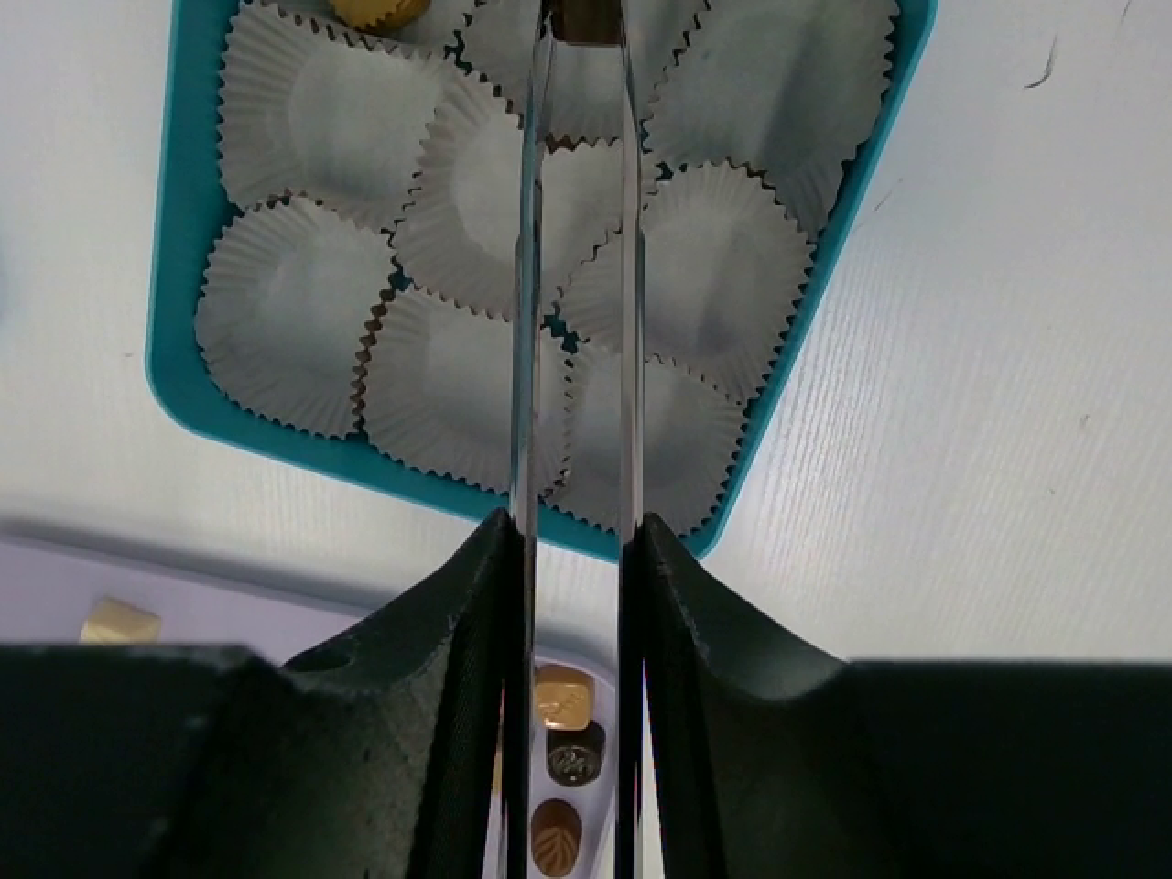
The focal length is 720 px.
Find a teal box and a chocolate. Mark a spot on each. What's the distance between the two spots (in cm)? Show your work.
Teal box: pixel (193, 206), depth ~ 21.1 cm
Chocolate: pixel (572, 751), depth ~ 30.4 cm
Difference in the image plane ~ 23.0 cm
Depth difference = 30.4 - 21.1 = 9.3 cm
Total distance = sqrt(difference in the image plane**2 + depth difference**2) = sqrt(23.0**2 + 9.3**2) = 24.8 cm
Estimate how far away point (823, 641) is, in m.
0.295
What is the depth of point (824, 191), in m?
0.207
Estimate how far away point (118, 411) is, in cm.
28.0
